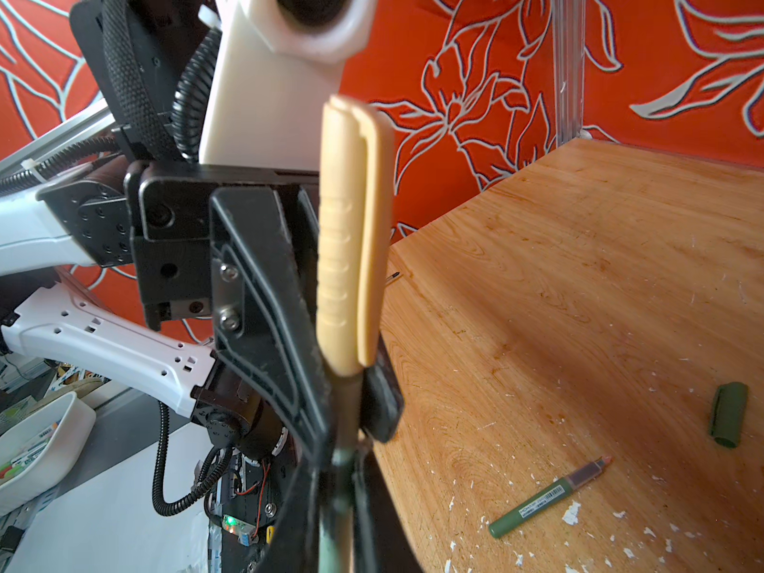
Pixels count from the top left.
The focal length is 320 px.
Find the offset of the green pen from the fingertip point, expressed in the gripper frame.
From the current fingertip position, the green pen is reached by moving 198 millimetres to the right, 192 millimetres down and 117 millimetres forward.
